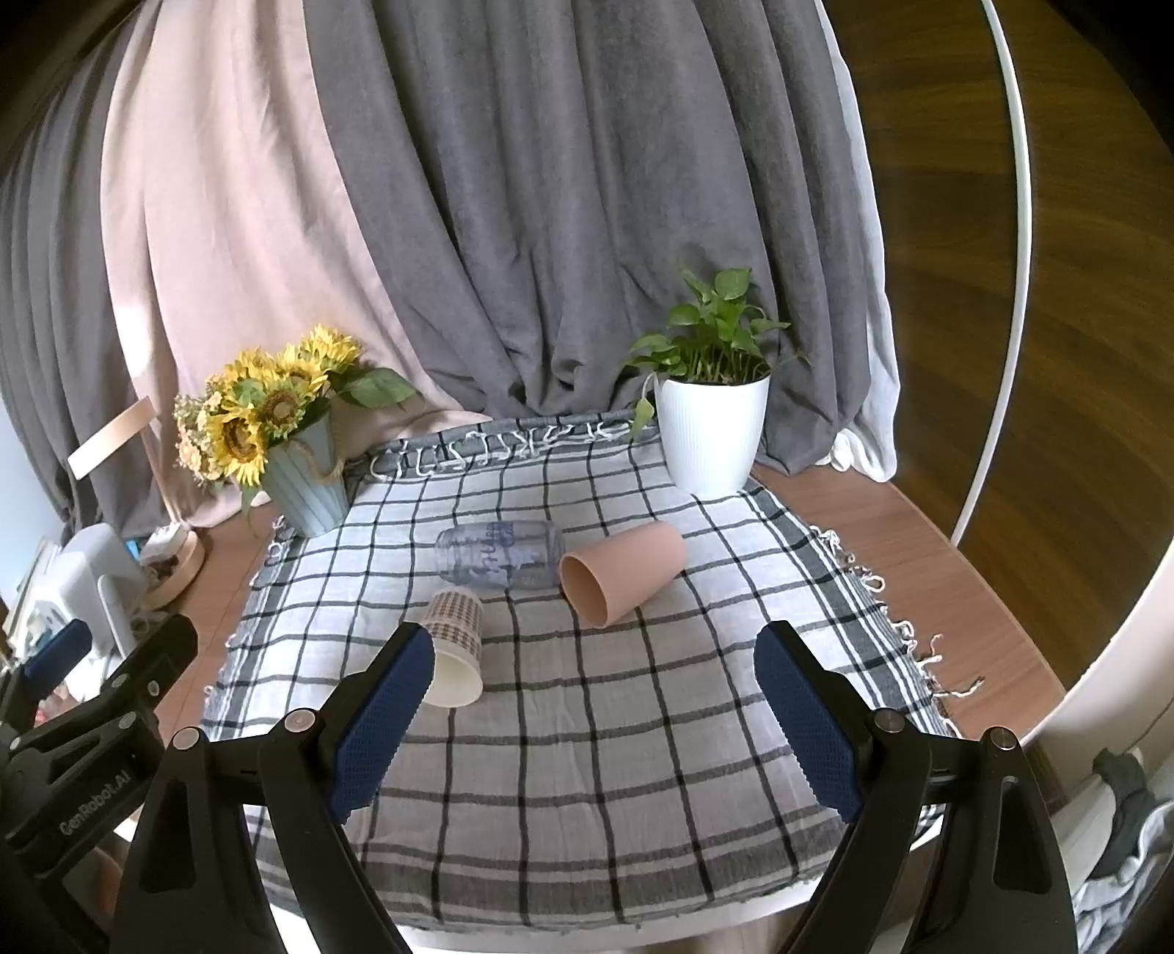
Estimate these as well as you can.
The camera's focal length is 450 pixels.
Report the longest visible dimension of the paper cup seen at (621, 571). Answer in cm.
Probably 12.4 centimetres.
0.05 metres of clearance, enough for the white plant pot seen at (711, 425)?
nope
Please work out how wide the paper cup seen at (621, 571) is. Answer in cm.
Best guess: 6.6 centimetres.
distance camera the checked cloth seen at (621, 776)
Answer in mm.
The camera is 285 millimetres from the checked cloth seen at (621, 776).
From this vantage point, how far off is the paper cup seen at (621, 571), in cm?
38.1 centimetres.
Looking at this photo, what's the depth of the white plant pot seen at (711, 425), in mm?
It's about 490 millimetres away.
